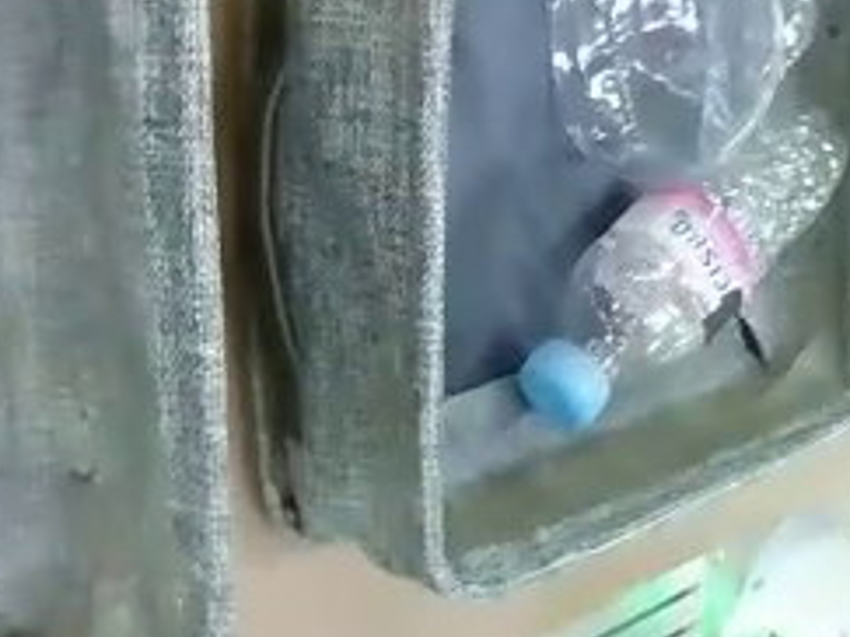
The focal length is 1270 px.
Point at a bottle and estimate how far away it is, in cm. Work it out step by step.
Location: (673, 271)
Endpoints: (627, 212), (728, 314)
Apparent size = sqrt((728 - 627)^2 + (314 - 212)^2) = 144 px
Physical size: about 5.2 cm
Depth = focal length * physical size / apparent size = 1270 * 5.2 / 144 = 45.9 cm
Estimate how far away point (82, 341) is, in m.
0.29
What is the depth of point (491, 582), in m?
0.37
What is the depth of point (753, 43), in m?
0.47
